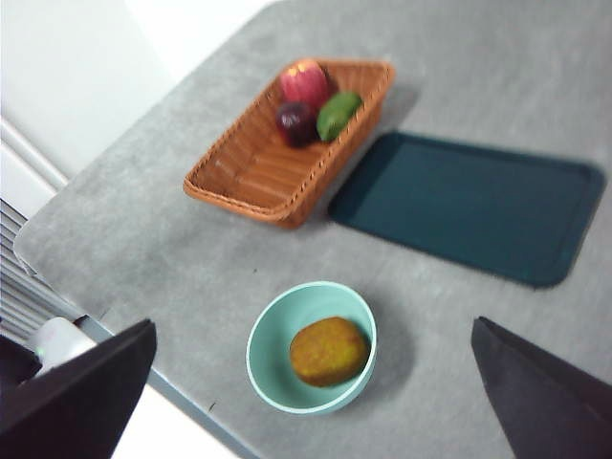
Looking at the bowl and the brown wicker basket, what sits nearer the lens is the bowl.
The longest measurement of the flat dark teal plate is around 27 centimeters.
